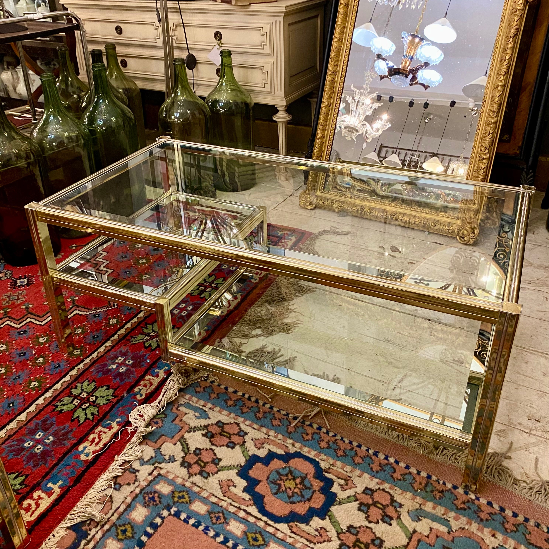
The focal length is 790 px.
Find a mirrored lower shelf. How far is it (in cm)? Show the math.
Position in the image: (343, 345)
Edge pixels: (176, 305), (481, 377)
Apparent span = √((481 − 176)² + (377 − 305)²) = 313 px
True span ≈ 70.5 cm
Depth = focal length × true span ÷ apparent span = 790 × 70.5 ÷ 313 = 177.9 cm
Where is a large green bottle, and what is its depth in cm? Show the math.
Position in the image: (62, 145)
Edge pixels: (49, 72), (78, 235)
Apparent span = √((78 − 49)² + (235 − 72)²) = 166 px
True span ≈ 48.4 cm
Depth = focal length × true span ÷ apparent span = 790 × 48.4 ÷ 166 = 230.3 cm
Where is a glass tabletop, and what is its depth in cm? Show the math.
Position in the image: (324, 229)
Edge pixels: (44, 202), (512, 242)
Apparent span = √((512 − 44)² + (242 − 202)²) = 470 px
True span ≈ 109.5 cm
Depth = focal length × true span ÷ apparent span = 790 × 109.5 ÷ 470 = 184.1 cm
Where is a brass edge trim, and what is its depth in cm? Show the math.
Position in the image: (284, 265)
Edge pixels: (40, 213), (498, 312)
Apparent span = √((498 − 40)² + (312 − 213)²) = 469 px
True span ≈ 94.5 cm
Depth = focal length × true span ÷ apparent span = 790 × 94.5 ÷ 469 = 159.2 cm
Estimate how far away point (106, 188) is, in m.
1.910
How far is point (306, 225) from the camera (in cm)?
182.1
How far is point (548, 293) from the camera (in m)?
2.162
